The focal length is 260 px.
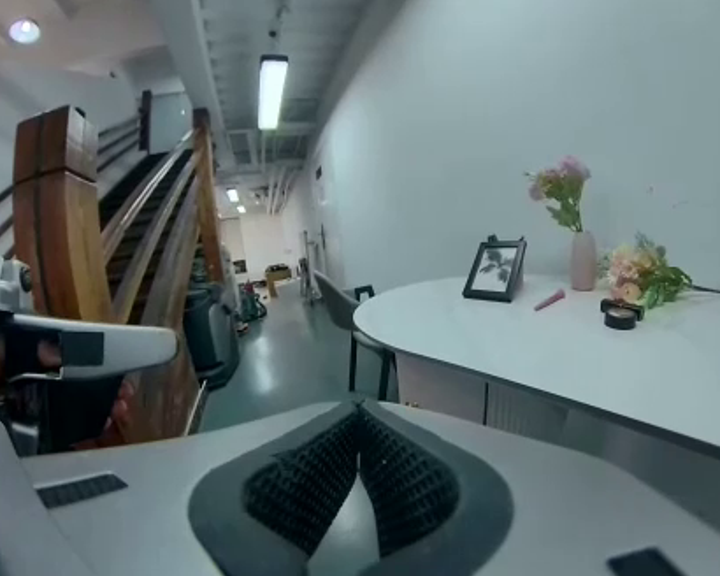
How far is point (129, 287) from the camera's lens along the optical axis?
779 millimetres

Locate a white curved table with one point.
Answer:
[706,352]

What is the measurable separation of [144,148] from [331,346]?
465.9 cm

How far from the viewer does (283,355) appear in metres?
2.408

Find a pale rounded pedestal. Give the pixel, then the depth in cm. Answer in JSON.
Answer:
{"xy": [483, 388], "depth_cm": 41.5}

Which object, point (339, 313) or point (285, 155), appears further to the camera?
point (285, 155)

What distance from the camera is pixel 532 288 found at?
1.921ft

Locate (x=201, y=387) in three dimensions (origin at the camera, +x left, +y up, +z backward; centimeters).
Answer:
(111.6, -71.5, -167.6)

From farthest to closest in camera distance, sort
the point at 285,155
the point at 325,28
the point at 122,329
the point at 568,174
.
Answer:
the point at 285,155, the point at 325,28, the point at 568,174, the point at 122,329

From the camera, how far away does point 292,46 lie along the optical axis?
1812 mm

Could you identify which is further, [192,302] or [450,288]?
[192,302]

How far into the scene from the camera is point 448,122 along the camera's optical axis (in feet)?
3.327

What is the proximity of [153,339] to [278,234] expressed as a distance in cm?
450.2

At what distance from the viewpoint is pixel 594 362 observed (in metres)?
0.258

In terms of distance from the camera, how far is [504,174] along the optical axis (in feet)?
2.685

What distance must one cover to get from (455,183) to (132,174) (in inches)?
169.99

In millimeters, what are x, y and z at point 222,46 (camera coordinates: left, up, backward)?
(1203, 2063, -1619)

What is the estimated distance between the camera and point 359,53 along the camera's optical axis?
165.1 cm

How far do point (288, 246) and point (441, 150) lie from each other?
3.713 meters
